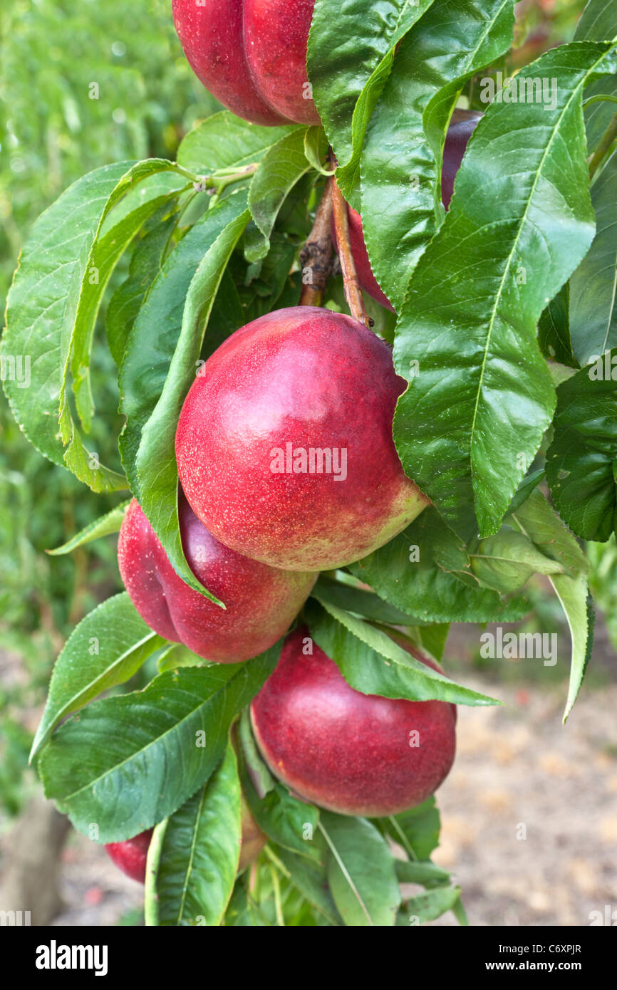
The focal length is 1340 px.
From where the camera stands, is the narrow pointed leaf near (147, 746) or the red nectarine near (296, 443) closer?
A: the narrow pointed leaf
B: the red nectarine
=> B
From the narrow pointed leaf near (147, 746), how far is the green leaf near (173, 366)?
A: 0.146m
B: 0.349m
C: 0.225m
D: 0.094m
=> A
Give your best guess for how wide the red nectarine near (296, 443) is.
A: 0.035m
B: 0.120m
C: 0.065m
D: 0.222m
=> C
